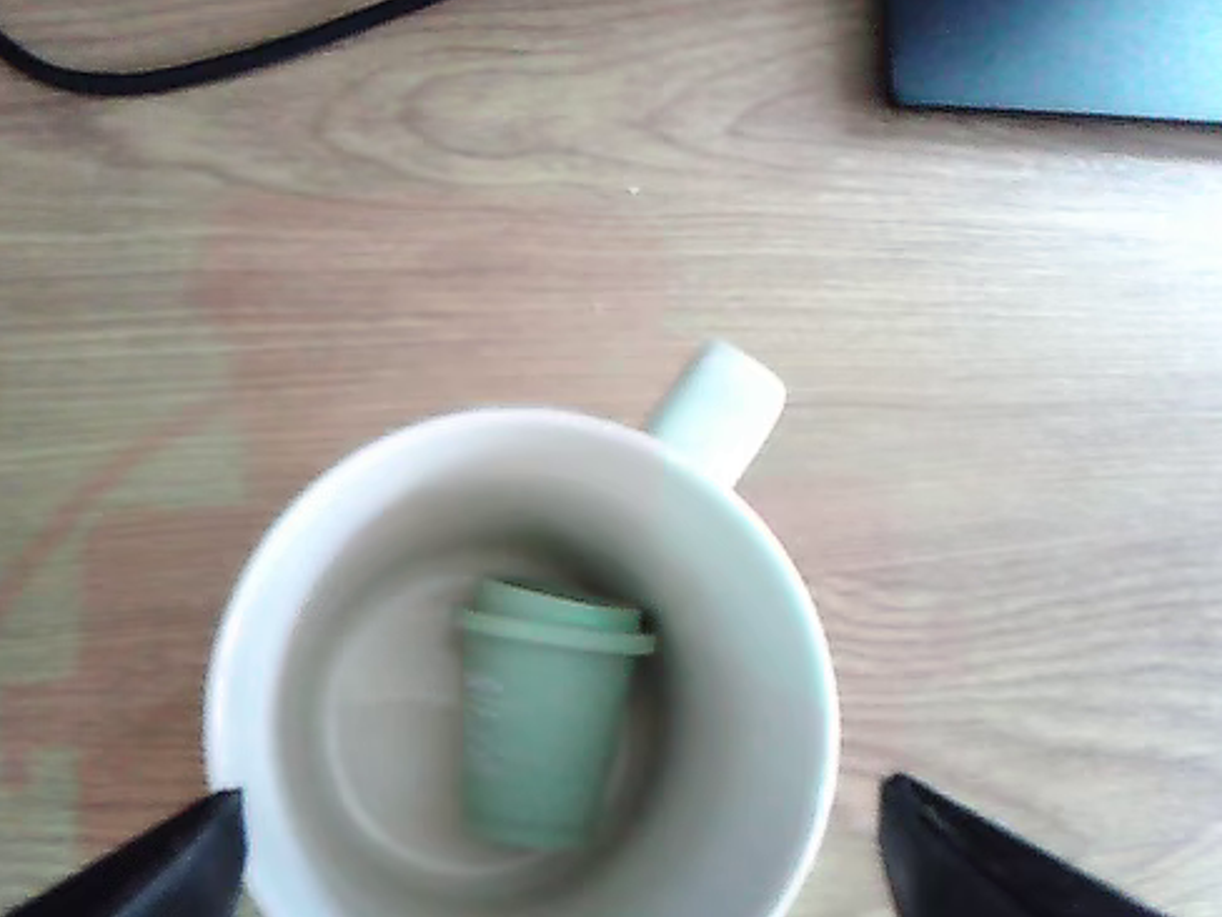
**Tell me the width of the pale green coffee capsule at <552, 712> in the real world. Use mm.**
about 29 mm

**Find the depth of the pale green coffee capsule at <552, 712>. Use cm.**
about 20 cm

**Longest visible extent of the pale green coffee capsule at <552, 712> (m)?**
about 0.05 m

